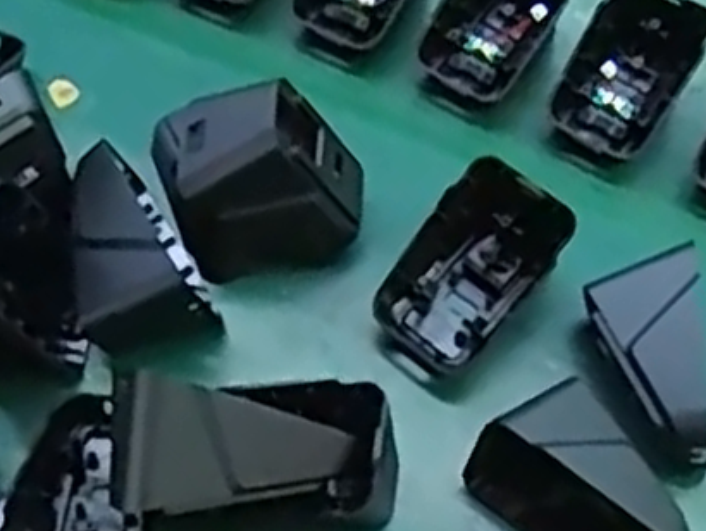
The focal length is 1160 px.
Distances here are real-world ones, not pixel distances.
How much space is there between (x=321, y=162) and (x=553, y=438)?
120mm

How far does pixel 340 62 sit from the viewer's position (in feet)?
1.576

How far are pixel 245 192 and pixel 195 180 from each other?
17 mm

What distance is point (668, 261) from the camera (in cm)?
37.8

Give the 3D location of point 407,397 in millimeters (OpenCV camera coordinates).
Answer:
(19, 46, 403)

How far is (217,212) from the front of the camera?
387mm

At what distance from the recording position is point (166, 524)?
372 mm

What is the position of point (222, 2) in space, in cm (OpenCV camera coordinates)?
(-5.4, -10.8, 48.0)

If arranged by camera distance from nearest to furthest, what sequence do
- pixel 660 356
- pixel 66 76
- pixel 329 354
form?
pixel 660 356
pixel 329 354
pixel 66 76

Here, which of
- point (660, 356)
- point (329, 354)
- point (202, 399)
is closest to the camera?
point (202, 399)

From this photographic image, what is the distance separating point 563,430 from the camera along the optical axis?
1.152 ft

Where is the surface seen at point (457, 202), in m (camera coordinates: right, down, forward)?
(0.035, -0.021, 0.393)

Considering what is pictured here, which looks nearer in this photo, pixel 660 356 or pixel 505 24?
pixel 660 356

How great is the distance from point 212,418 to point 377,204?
5.53 inches

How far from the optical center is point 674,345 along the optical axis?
14.35 inches

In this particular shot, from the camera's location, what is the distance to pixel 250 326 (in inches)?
16.40

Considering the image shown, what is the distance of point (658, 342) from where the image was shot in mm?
367

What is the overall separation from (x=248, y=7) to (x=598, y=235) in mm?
173

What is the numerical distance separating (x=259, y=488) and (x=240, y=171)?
0.104m

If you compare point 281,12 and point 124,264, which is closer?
point 124,264

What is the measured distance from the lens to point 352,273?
0.425m

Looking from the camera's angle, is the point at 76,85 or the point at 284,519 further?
the point at 76,85
